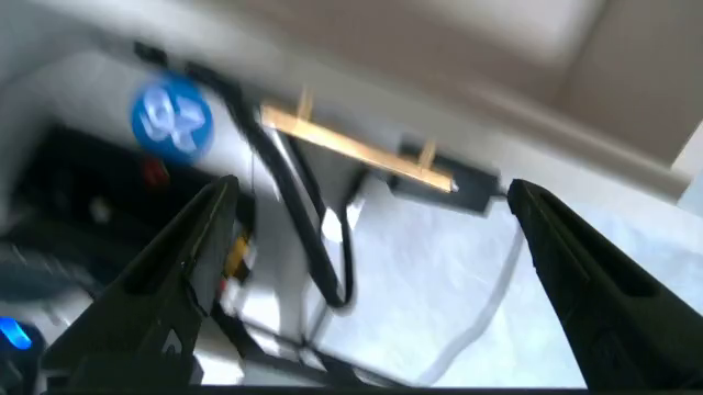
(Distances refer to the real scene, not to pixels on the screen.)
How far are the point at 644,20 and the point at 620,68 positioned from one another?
35mm

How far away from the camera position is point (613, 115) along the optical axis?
241 mm

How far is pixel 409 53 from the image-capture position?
0.31 metres

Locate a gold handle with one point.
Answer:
(357,148)

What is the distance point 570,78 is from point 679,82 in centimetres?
10.0

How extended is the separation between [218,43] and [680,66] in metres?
0.26

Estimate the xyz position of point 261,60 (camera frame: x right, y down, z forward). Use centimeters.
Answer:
(-3.8, -5.8, 15.3)

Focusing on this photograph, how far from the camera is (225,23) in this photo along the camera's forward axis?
5.79 inches

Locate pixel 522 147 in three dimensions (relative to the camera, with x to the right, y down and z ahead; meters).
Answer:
(0.076, -0.021, 0.158)

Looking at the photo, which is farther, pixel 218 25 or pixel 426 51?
pixel 426 51

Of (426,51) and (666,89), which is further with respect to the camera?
(426,51)

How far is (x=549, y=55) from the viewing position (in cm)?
31.5

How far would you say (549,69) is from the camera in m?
0.32

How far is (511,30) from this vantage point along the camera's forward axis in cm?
30.8

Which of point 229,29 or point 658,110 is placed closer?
point 229,29

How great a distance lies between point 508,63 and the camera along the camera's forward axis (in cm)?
31.7

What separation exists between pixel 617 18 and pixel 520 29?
6.8 cm

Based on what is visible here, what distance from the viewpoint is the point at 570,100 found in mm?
290
